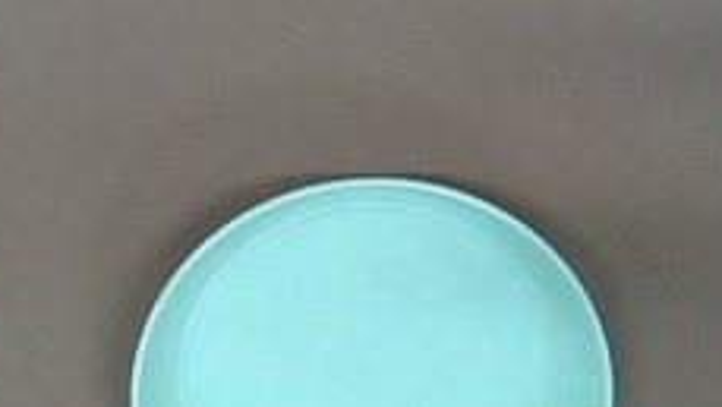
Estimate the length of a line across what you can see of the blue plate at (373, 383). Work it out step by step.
Physical size ≈ 19.6 cm
Edges: (133, 395), (610, 395)
Size in the image = 610 - 133 = 477 px
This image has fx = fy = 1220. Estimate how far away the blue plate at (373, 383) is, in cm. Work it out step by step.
Depth = focal length * physical size / size in the image = 1220 * 19.6 / 477 = 50.1 cm
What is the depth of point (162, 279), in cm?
51.5
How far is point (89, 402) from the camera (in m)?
0.53
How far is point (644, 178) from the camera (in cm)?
50.1
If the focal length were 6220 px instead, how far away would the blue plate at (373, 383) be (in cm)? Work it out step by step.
Depth = focal length * physical size / size in the image = 6220 * 19.6 / 477 = 255.6 cm
